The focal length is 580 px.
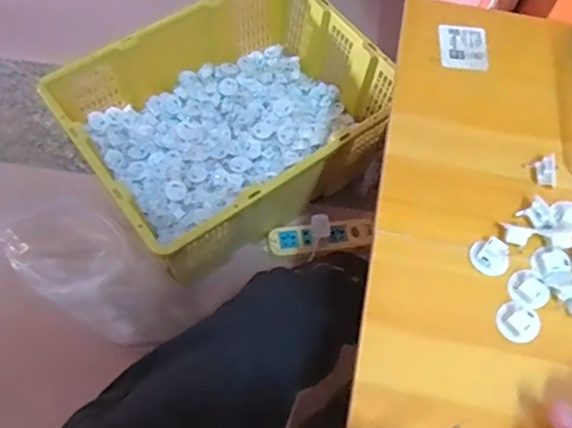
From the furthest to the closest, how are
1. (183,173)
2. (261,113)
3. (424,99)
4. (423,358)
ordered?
(261,113) → (183,173) → (424,99) → (423,358)

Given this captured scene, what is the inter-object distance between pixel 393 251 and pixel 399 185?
66 mm

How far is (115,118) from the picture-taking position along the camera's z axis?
958 millimetres

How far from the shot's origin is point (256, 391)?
522mm

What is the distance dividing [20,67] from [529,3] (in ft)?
3.09

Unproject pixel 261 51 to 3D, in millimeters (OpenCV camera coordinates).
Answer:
(-47, -308, 1095)

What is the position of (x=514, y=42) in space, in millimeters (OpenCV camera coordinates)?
(243, -182, 616)

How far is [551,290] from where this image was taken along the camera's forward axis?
18.68 inches

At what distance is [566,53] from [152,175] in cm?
61.1

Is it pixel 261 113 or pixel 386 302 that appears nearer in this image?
pixel 386 302

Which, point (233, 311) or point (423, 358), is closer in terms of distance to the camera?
point (423, 358)

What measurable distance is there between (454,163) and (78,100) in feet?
2.04

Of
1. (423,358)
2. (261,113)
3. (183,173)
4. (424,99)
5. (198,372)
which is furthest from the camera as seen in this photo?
(261,113)

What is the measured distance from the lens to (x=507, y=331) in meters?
0.46

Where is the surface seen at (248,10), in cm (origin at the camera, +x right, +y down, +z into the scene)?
(-6.7, -36.0, 102.4)

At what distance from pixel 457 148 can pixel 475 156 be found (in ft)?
0.06

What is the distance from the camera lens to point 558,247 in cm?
48.8

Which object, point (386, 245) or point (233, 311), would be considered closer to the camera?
point (386, 245)

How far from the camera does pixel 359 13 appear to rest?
2.02 meters

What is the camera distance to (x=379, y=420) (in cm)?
43.0

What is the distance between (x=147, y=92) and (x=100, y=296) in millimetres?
371

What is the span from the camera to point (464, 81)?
590 mm

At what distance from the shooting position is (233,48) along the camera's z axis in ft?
3.51
